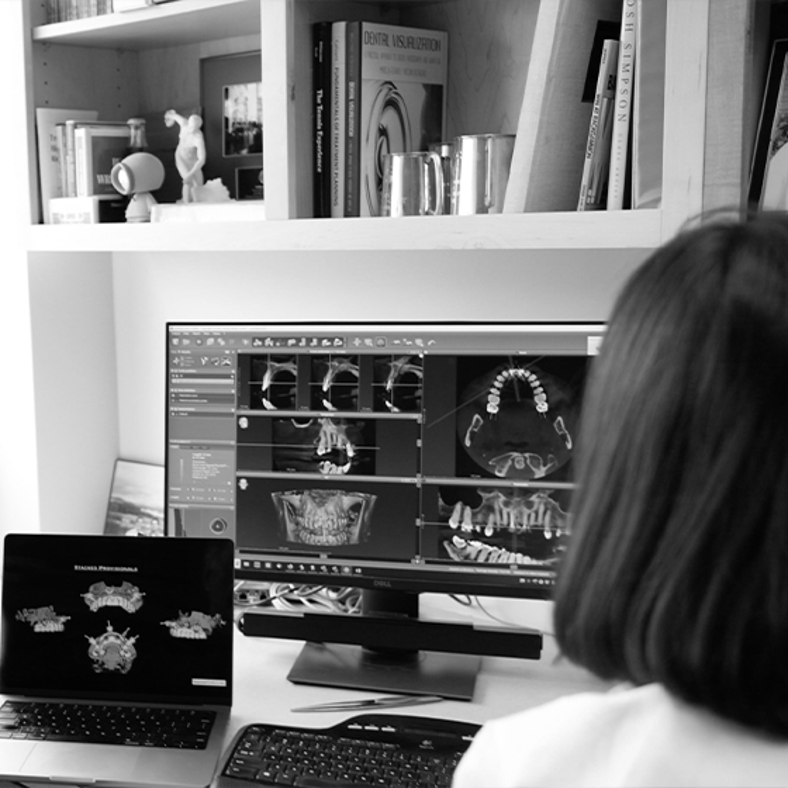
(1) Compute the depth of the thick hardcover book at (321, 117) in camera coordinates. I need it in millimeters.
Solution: 2305
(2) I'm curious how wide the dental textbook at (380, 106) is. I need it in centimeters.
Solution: 18.7
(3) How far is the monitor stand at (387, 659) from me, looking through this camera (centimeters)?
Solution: 238.3
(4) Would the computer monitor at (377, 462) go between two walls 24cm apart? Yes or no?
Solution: No.
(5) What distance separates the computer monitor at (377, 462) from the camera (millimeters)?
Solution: 2348
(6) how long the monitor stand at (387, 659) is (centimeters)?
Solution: 25.0
